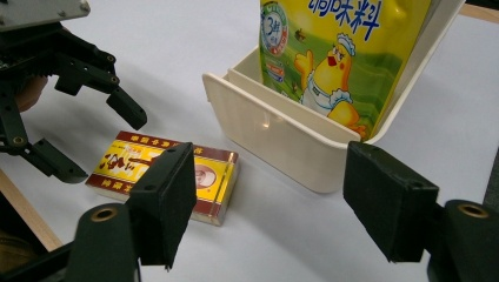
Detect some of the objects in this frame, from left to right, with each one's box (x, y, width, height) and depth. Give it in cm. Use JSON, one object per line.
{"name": "yellow and brown box", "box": [86, 132, 153, 94], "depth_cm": 22.9}
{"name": "white plastic container", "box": [202, 0, 262, 193], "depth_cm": 16.0}
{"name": "yellow green seasoning packet", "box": [260, 0, 171, 140], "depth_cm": 15.9}

